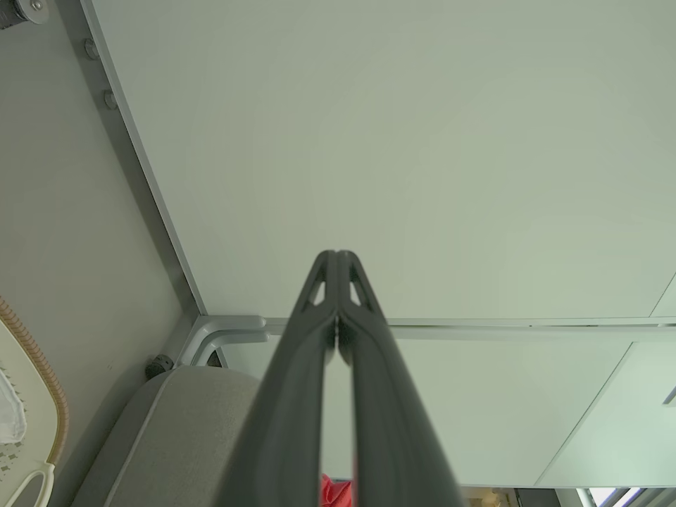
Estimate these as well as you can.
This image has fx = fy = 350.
Please tell me the depth of the spot at [437, 36] as seen from the camera. I need it in meters. A rough figure will do.
Answer:
0.57m.
Do you think the spot at [434, 180] or the spot at [0, 183] is closer to the camera?
Answer:
The spot at [0, 183].
Quick one: depth of the spot at [557, 232]? I need it in meters. A rough figure will do.
Answer:
0.73m.
The spot at [622, 372] and the spot at [634, 439]: which of them is farther from the lens?
Answer:
The spot at [634, 439].
